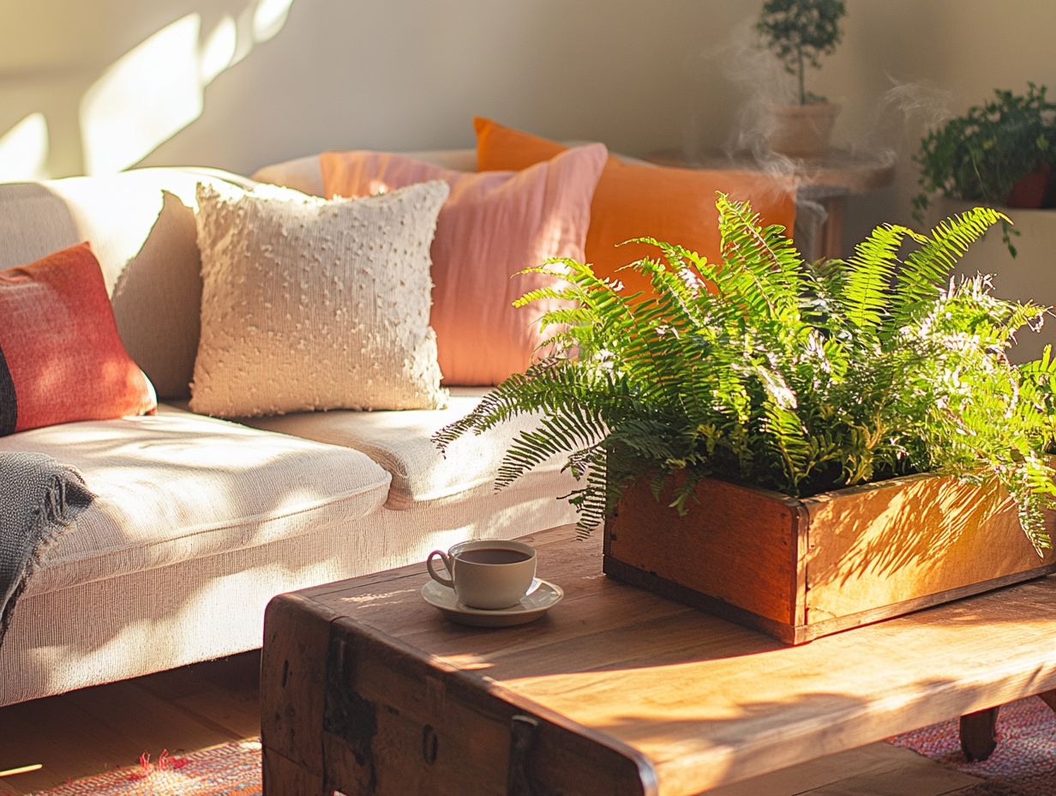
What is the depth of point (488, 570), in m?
1.494
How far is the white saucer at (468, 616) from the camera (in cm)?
149.7
